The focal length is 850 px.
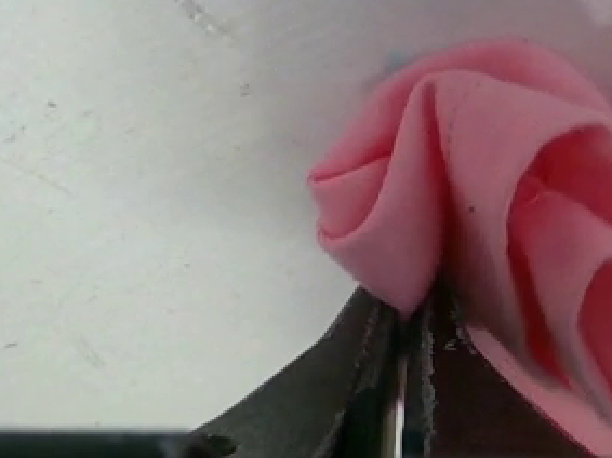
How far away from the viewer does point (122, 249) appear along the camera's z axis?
0.532 ft

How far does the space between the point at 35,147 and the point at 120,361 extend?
0.054m

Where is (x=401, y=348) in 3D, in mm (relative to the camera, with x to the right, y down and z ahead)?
(12, 15, 109)

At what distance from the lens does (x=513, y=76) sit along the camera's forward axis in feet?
0.414

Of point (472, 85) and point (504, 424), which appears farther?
point (472, 85)

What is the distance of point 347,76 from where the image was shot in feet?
0.437

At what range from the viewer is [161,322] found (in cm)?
17.5

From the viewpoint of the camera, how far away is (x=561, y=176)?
0.133 meters

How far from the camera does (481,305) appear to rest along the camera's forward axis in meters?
0.138

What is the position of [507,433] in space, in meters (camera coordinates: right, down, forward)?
(0.019, 0.019, 0.079)

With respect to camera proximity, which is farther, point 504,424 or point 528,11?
point 528,11

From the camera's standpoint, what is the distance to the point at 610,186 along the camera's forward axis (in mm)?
131

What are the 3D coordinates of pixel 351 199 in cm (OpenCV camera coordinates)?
(0.8, -0.5, 13.7)

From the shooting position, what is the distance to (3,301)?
0.174 metres

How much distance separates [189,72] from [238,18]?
1.3 cm

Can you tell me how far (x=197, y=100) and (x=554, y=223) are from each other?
6.0cm

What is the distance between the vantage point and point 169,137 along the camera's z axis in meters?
0.144

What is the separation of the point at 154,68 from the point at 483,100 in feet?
0.168

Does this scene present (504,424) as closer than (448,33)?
Yes

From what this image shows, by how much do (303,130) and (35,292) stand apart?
0.215 ft
